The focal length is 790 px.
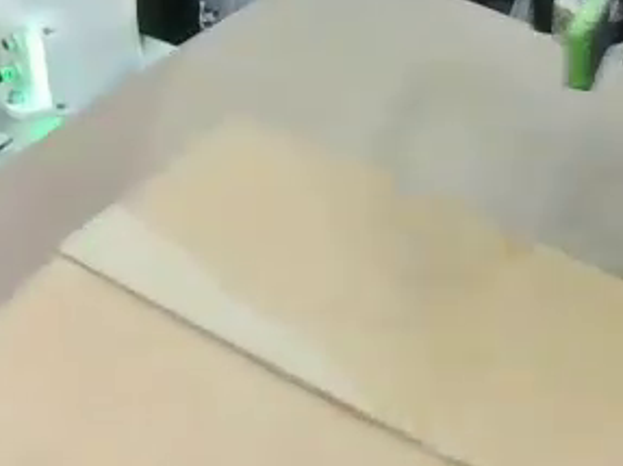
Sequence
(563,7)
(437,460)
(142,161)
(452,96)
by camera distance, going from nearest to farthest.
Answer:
(437,460) < (563,7) < (142,161) < (452,96)

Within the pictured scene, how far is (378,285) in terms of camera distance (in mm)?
272

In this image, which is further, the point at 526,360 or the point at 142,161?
the point at 142,161

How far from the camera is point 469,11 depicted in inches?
29.04

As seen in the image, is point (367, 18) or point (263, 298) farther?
point (367, 18)

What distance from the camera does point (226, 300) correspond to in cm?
25.1

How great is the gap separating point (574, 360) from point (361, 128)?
0.312 meters

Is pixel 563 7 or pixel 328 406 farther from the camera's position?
pixel 563 7

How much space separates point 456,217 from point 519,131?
0.972 ft

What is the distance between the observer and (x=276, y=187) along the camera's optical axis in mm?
297

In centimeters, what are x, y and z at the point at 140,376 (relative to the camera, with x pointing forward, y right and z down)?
(22.3, -5.0, 4.1)

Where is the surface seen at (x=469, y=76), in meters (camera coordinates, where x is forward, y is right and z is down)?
(0.634, 0.130, -0.131)

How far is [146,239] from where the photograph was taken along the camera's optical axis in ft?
0.864

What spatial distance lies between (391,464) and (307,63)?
1.420 ft

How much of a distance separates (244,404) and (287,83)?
1.259 feet

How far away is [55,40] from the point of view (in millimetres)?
665

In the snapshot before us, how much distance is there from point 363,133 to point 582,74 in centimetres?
28.5

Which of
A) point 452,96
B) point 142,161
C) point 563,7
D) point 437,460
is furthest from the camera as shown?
point 452,96

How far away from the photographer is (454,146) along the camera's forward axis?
0.547 meters

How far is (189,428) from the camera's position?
0.214 meters

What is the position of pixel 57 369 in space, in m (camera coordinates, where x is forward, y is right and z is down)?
(0.218, -0.074, 0.039)

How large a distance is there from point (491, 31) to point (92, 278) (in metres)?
0.563

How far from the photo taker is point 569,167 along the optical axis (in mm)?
552
